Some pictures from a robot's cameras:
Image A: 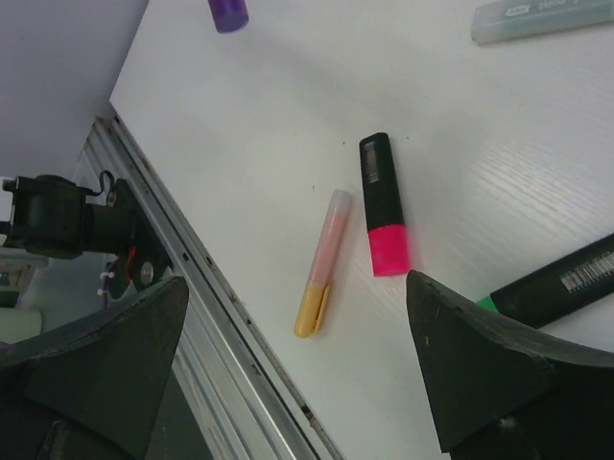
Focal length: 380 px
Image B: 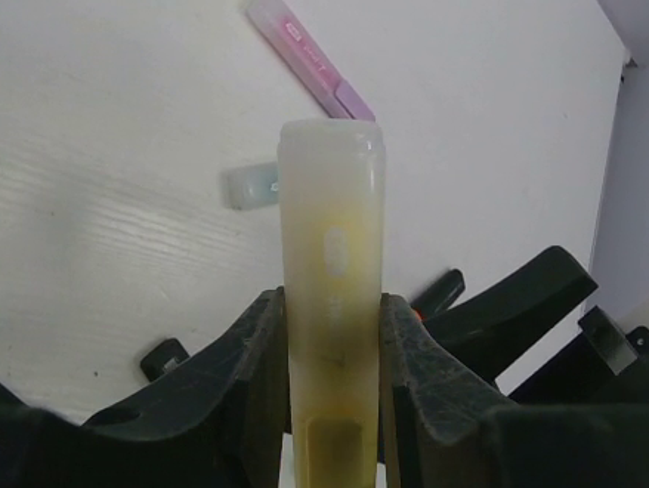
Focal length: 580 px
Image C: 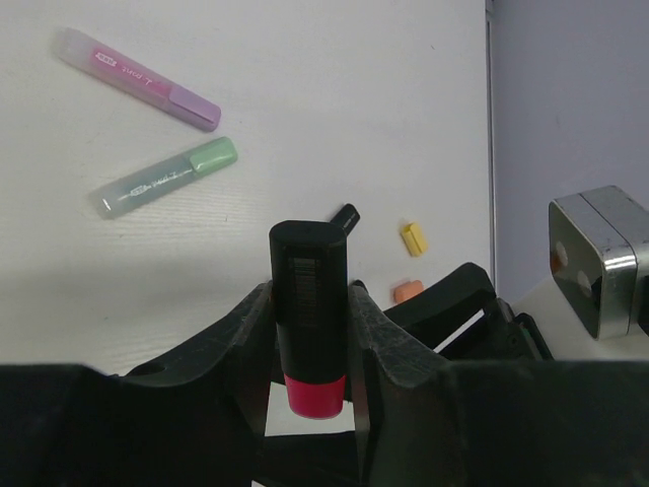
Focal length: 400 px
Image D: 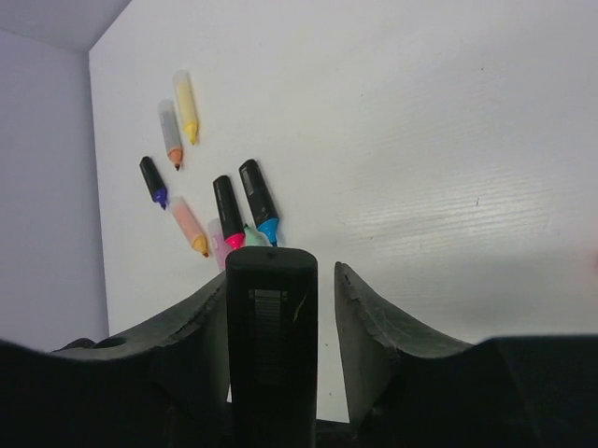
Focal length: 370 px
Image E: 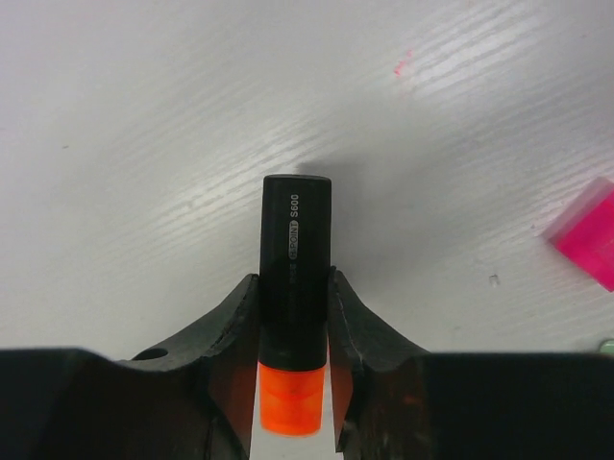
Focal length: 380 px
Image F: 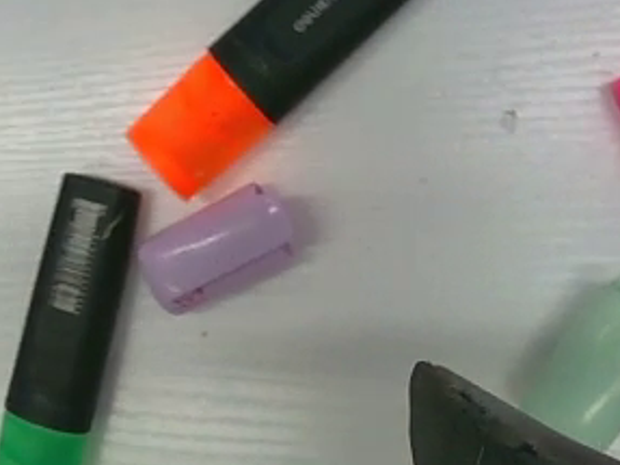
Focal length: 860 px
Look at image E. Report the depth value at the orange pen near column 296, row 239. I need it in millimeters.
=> Approx. 132mm.
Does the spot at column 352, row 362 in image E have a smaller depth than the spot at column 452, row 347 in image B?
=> Yes.
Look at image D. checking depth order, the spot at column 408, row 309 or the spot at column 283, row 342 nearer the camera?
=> The spot at column 283, row 342.
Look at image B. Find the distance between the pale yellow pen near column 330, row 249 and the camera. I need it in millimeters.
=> Approx. 129mm.
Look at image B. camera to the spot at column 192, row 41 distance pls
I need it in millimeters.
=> Approx. 318mm.
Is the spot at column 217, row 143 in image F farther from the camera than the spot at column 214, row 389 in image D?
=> Yes.
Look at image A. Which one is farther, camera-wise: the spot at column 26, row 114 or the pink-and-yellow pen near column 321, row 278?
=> The spot at column 26, row 114.
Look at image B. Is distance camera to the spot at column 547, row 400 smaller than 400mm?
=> Yes.
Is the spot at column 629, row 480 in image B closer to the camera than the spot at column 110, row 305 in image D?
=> Yes.
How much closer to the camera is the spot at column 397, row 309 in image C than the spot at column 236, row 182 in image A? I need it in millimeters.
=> 205mm.
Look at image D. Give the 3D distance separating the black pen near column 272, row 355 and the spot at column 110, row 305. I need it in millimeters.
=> Approx. 632mm.
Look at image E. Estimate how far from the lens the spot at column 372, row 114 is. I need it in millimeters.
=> Approx. 144mm.
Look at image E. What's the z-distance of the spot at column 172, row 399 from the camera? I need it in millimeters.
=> Approx. 50mm.
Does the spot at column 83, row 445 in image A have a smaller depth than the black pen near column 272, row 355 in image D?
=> Yes.
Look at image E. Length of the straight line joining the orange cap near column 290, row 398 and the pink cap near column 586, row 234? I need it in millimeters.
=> Approx. 124mm.
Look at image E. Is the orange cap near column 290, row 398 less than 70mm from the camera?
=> No.
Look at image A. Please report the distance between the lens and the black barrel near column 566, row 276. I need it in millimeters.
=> Approx. 192mm.
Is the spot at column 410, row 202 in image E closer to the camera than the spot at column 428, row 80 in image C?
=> Yes.
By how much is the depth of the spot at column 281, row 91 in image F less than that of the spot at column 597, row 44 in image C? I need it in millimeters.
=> 347mm.
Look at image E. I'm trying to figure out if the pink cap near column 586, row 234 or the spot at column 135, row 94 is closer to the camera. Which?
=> The pink cap near column 586, row 234.
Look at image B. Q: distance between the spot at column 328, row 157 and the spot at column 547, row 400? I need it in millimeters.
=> Approx. 125mm.
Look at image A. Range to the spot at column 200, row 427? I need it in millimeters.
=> Approx. 380mm.
